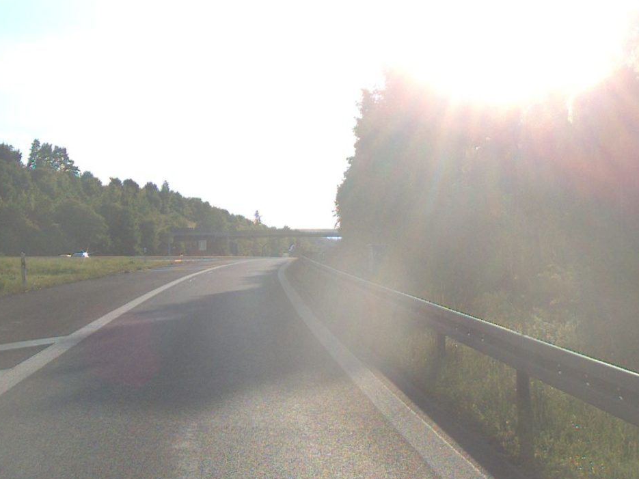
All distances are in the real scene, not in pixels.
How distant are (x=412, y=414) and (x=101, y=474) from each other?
11.8 feet

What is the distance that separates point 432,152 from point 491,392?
4759 centimetres

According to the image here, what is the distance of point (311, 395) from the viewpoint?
1071 centimetres

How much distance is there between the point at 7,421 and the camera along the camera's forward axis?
8.69 metres

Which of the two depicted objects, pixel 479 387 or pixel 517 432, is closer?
pixel 517 432

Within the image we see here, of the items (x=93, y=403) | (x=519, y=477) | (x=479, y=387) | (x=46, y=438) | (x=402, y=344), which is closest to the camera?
(x=519, y=477)

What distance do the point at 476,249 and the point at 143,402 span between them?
61.5 ft

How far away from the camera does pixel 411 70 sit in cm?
5833

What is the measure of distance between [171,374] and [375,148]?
45678 millimetres

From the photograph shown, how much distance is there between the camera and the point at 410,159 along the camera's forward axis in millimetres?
57375

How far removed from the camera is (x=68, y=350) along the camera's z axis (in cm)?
1424

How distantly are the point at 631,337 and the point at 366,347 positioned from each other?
352 cm

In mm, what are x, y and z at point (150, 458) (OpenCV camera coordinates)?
(-1148, 1417, 7442)

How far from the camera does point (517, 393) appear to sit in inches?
409

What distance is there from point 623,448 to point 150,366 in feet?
20.6

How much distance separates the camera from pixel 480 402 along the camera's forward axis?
985 cm

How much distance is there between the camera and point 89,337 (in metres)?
16.2

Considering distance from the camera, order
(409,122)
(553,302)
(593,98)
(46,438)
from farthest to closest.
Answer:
(409,122), (593,98), (553,302), (46,438)

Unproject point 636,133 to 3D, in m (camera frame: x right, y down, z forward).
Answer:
(6.45, -2.06, 23.12)

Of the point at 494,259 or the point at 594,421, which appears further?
the point at 494,259

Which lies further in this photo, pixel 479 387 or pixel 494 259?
pixel 494 259

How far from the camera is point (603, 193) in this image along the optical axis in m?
26.9

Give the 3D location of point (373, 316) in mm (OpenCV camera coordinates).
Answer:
(908, 1244, 18906)
